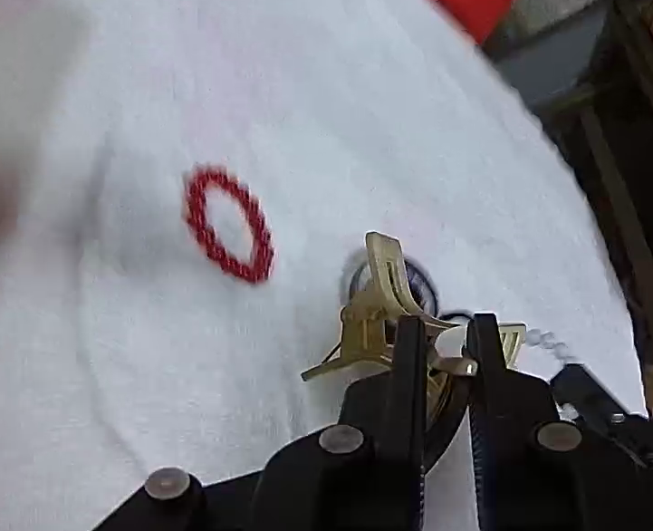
Q1. How far from the camera would you say the surface at column 574, row 37 is? Tell me briefly.
A1. 1.126 meters, roughly.

Q2. Less than 0.52 meters between the lens and the surface at column 532, row 149?
A2. no

Q3. Could you estimate how far the surface at column 435, row 75 is from the camera? Tell me briefly.
A3. Roughly 0.541 meters from the viewpoint.

Q4. What's the depth to the surface at column 536, row 413? Tell me briefly.
A4. The camera is 0.081 meters from the surface at column 536, row 413.

